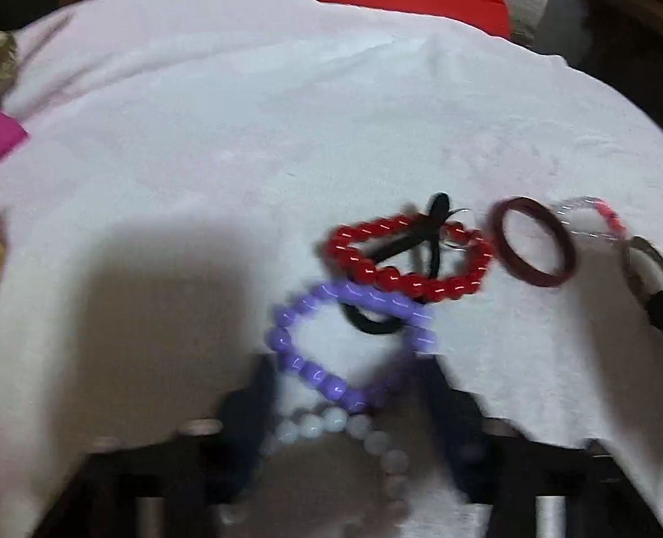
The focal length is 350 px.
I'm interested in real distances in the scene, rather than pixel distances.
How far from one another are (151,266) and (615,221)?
26.2 cm

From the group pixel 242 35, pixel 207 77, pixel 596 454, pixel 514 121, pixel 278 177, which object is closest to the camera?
pixel 596 454

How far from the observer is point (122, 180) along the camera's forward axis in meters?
0.17

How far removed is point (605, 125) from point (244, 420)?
0.43m

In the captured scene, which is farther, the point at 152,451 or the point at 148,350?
the point at 148,350

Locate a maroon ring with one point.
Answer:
[534, 243]

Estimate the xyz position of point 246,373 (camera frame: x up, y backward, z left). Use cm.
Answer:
(-3.6, -11.3, 3.0)

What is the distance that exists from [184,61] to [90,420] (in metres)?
0.33

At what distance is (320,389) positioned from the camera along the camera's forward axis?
0.11m

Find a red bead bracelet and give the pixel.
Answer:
(402, 277)

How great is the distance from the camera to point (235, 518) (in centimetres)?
8.4

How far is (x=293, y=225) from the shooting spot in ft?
0.49

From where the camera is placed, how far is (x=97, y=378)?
104 millimetres

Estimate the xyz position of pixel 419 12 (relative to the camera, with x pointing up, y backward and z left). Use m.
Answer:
(0.445, -0.457, -0.146)

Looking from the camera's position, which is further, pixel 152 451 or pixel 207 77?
pixel 207 77

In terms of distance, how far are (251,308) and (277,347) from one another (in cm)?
2.0

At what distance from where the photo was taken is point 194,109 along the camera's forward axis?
21.0 centimetres

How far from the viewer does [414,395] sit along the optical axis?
0.11m

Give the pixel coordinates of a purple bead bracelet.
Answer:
[299,310]

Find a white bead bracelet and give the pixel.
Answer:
[391,461]

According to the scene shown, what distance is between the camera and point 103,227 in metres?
0.14
